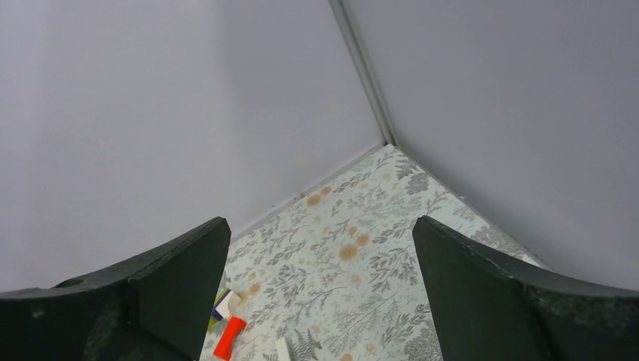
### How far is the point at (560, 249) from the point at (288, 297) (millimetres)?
The segment joining the point at (560, 249) and the point at (288, 297) has a length of 477 mm.

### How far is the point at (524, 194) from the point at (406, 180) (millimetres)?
The segment joining the point at (524, 194) and the point at (406, 180) has a length of 288 mm.

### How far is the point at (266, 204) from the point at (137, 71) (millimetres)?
The segment joining the point at (266, 204) and the point at (137, 71) has a length of 422 mm.

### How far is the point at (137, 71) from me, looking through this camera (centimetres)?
Seen from the camera, the point at (137, 71) lies at a depth of 62 cm.

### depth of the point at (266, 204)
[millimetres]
In camera coordinates, the point at (266, 204) has a depth of 870 mm.

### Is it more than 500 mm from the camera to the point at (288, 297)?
yes

